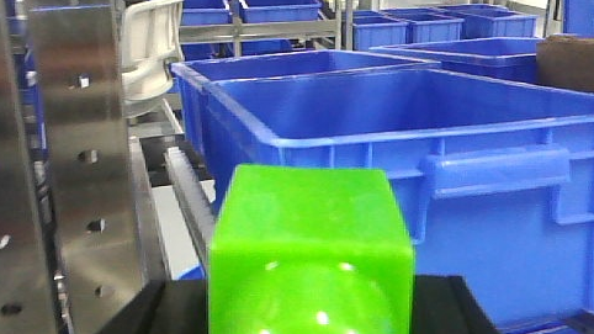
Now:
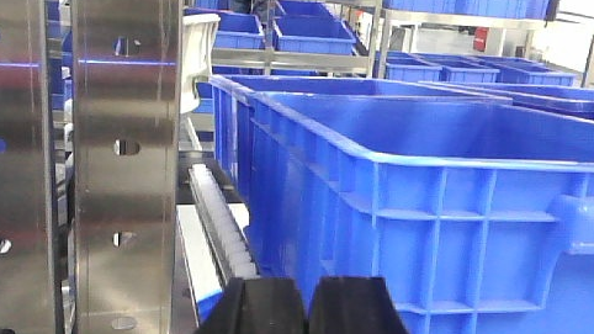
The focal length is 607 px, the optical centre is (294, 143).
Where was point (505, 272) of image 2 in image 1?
hidden
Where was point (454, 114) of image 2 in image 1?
[387, 82]
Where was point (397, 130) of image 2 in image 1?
[339, 101]
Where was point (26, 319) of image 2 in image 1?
[28, 296]
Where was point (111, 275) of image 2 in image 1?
[89, 255]
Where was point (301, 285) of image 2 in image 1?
hidden
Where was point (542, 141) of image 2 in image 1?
[462, 99]
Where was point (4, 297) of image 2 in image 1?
[9, 280]
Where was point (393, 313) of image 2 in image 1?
on the gripper
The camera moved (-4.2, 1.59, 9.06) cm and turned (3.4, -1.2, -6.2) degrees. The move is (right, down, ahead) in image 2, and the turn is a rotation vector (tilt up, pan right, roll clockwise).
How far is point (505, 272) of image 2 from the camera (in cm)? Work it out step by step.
Same point in image 1: hidden, so can't triangulate
Estimated depth ≈ 32.0 cm
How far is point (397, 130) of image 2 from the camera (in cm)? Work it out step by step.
Same point in image 1: (339, 101)
Lens distortion: small
Without the rotation = (339, 101) rotated by (-3.4, 1.2, 6.2) degrees = (354, 143)
Shift in x = 354 − 397 = -43 px
Pixels from centre = 354 − 294 = 60 px
Depth = (focal length × move right − pixels from centre × move ahead) / shift = (607 × (-4.2) − 60 × 9.06) / (-43) = (-2549.4 − 543.6) / (-43) = -3093 / (-43) = 71.9 cm
